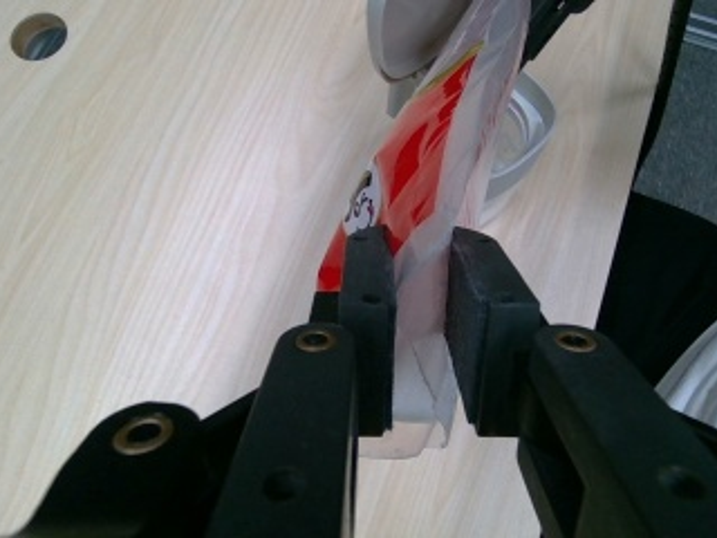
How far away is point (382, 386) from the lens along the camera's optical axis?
0.281 ft

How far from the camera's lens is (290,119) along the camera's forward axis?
1.321 feet

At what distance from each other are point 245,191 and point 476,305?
329 mm

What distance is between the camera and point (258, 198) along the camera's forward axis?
15.17 inches

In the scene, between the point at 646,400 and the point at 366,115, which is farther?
the point at 366,115

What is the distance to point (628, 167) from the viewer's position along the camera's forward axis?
14.73 inches

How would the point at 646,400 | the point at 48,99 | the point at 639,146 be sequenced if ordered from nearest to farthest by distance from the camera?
the point at 646,400 → the point at 639,146 → the point at 48,99

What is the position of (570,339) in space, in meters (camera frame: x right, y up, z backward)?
(0.034, -0.011, -0.076)

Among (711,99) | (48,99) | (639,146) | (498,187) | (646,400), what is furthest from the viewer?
(711,99)

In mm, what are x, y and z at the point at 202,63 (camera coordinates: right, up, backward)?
(-133, 177, -423)

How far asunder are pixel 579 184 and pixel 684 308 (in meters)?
0.15

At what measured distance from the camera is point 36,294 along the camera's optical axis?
37.5 centimetres

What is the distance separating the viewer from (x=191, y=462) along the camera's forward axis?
5.9cm

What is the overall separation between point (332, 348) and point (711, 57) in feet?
4.58

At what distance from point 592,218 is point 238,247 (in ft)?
0.90

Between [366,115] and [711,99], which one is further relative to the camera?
[711,99]

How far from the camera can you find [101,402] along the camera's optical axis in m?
0.35

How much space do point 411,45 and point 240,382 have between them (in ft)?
0.81

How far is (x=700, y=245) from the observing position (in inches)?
17.00

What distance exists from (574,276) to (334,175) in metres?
0.20

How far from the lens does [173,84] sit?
0.42m

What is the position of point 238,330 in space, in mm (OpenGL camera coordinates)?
(-87, -45, -358)

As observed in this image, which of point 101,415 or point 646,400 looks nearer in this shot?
point 646,400
